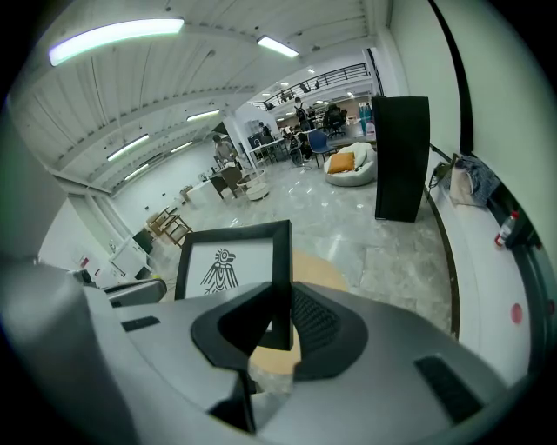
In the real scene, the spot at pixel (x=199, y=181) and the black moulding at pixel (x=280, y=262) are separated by 6.8 m, point to point.
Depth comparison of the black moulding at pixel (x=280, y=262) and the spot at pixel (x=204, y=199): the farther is the spot at pixel (x=204, y=199).
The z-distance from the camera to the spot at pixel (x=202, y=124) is 4.3 m.
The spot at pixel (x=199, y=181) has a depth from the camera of 5.4 m.
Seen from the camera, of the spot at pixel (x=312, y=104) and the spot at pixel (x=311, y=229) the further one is the spot at pixel (x=312, y=104).
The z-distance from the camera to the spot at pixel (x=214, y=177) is 3.3 m.
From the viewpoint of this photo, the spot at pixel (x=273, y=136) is 5.1 m away.
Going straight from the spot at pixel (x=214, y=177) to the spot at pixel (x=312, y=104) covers 4.7 m.
